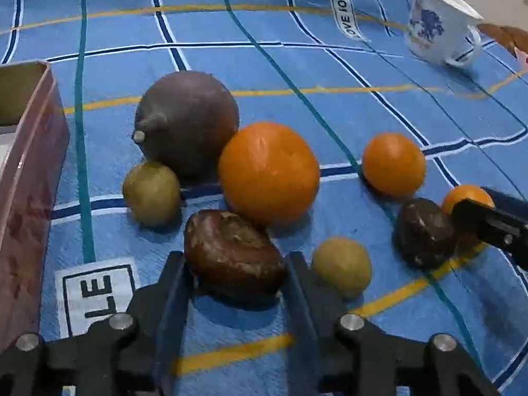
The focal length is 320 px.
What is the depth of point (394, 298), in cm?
13.0
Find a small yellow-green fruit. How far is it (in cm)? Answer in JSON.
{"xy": [150, 185], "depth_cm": 12.9}
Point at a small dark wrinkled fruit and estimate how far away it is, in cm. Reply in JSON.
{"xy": [424, 229], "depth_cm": 13.5}
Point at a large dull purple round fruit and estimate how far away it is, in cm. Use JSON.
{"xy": [187, 115], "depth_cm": 13.3}
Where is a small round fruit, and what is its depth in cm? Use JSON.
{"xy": [340, 260], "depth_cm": 12.0}
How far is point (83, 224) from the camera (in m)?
0.135
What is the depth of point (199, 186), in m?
0.158
